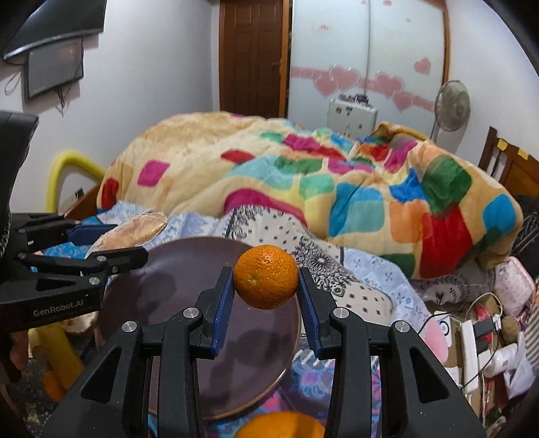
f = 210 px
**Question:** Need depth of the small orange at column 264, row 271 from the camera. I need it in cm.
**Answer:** Around 10.1cm.

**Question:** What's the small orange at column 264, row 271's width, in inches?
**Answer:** Around 1.3in.

